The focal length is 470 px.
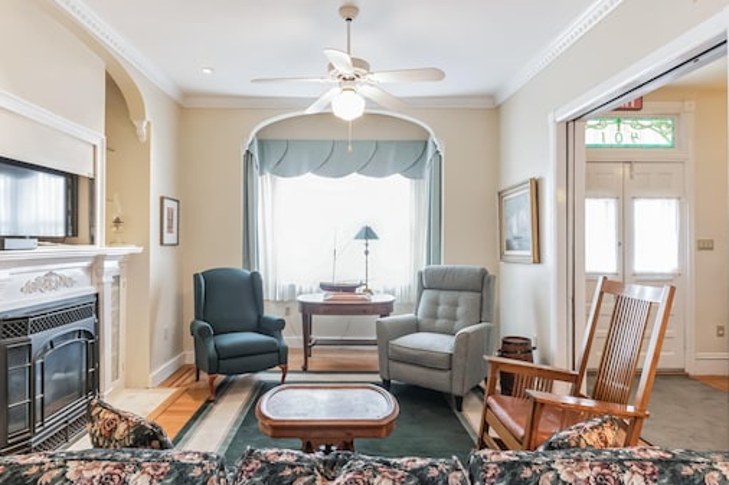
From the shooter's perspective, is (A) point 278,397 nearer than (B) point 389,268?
Yes

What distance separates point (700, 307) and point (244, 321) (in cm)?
419

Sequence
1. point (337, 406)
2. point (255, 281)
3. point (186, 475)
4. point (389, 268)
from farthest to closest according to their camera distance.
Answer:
point (389, 268) → point (255, 281) → point (337, 406) → point (186, 475)

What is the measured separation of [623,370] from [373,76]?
2.08 meters

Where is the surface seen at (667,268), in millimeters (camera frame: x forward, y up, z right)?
(4534, -239, 2816)

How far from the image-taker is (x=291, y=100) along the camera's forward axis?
470 cm

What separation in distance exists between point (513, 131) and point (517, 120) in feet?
0.45

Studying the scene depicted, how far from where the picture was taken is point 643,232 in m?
4.55

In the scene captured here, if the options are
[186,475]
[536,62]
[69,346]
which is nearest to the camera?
[186,475]

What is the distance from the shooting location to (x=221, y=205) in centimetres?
472

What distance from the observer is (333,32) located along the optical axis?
3160 mm

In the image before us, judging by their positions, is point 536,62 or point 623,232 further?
point 623,232

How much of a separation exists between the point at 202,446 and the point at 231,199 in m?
2.54

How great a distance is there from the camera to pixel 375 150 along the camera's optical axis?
526 centimetres

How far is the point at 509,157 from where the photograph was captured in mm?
4467

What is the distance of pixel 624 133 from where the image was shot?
454 cm

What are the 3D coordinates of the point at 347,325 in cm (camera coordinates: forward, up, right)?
(537, -95, -19)

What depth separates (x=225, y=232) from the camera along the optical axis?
473 centimetres

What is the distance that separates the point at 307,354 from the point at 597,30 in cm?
346

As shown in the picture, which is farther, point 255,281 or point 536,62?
point 255,281

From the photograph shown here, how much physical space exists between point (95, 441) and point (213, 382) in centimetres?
251

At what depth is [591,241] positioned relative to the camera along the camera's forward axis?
15.0 ft

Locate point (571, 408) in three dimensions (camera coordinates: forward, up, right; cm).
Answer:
(202, -69, 86)
